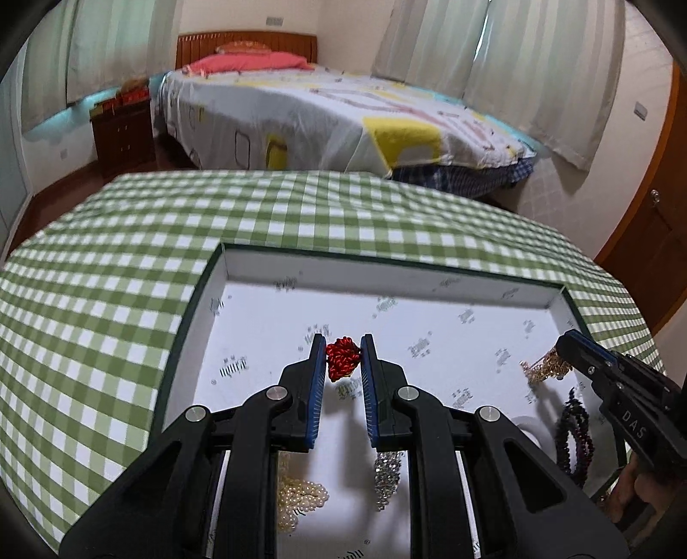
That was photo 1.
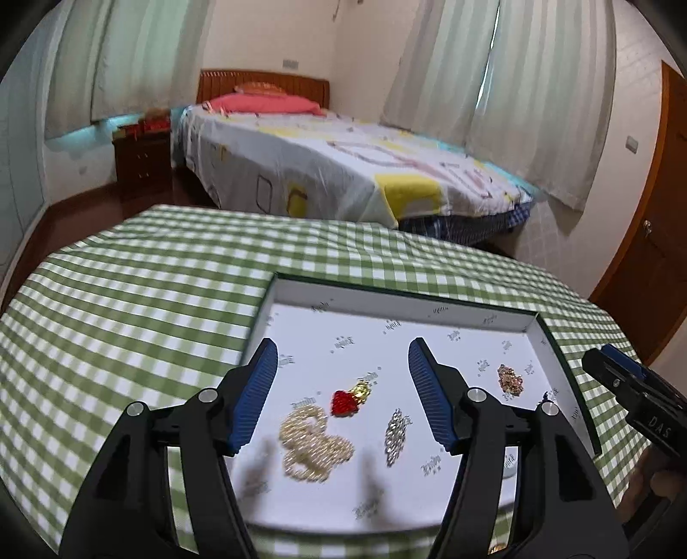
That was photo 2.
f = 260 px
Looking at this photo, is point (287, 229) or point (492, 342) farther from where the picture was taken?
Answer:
point (287, 229)
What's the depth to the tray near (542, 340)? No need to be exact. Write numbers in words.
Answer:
twenty-six centimetres
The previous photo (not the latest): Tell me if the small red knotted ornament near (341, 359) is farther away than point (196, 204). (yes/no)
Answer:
no
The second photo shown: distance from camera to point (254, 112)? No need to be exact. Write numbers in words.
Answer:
one hundred fifty-one centimetres
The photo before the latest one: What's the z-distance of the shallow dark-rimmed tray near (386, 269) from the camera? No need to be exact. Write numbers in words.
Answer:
nineteen centimetres
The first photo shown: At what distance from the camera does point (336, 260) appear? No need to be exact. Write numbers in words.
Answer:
nineteen centimetres
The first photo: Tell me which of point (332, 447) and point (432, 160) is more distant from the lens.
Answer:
point (432, 160)
